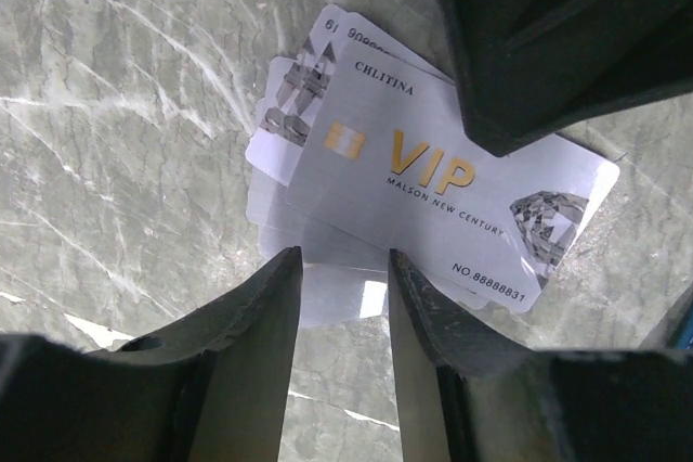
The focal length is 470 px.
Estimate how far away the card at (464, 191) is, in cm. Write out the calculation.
True size ≈ 8.7 cm
Edge pixels: (318, 120), (571, 243)
Size in the image = √((571 - 318)² + (243 - 120)²) = 281 px
Distance = focal length · true size / size in the image = 470 · 8.7 / 281 = 14.6 cm
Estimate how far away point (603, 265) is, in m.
0.145
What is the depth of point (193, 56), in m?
0.143
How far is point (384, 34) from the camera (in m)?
0.132
